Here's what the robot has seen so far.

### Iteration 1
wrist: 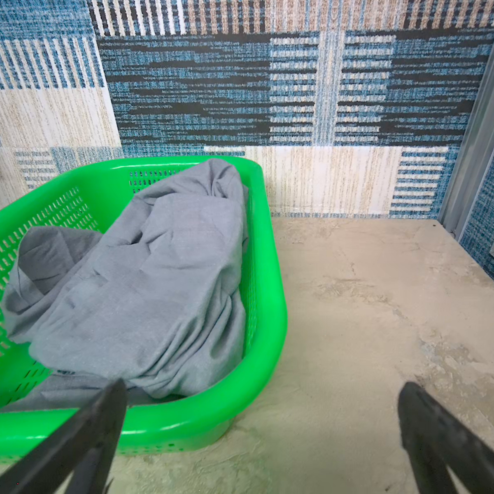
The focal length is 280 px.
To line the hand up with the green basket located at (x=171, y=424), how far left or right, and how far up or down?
Left: 38 mm, then down: 32 mm

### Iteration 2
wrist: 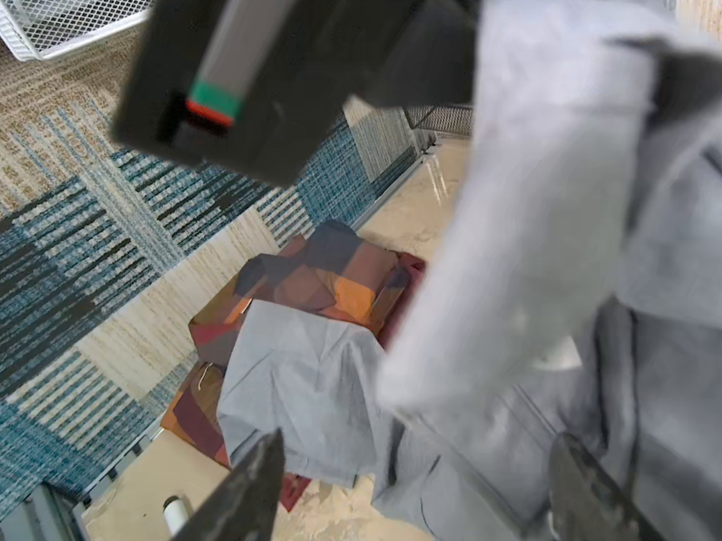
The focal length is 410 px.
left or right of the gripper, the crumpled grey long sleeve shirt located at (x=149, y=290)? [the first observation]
Left
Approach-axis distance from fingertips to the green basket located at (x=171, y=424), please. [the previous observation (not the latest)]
Approximately 14 mm
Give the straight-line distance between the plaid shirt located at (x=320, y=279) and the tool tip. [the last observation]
Approximately 401 mm
